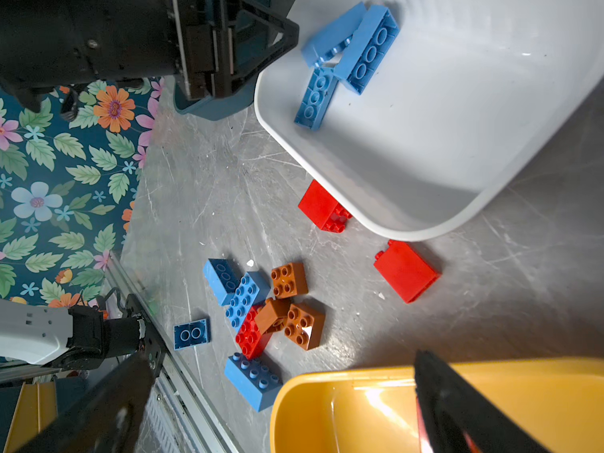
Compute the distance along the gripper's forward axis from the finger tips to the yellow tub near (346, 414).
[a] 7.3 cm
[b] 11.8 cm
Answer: [a] 7.3 cm
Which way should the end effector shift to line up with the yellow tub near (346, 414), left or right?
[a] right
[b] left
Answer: [a] right
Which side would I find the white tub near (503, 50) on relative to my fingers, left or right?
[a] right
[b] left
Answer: [a] right
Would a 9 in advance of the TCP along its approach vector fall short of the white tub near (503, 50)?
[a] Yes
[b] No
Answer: [b] No
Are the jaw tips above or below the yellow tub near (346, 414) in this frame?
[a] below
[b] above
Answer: [b] above
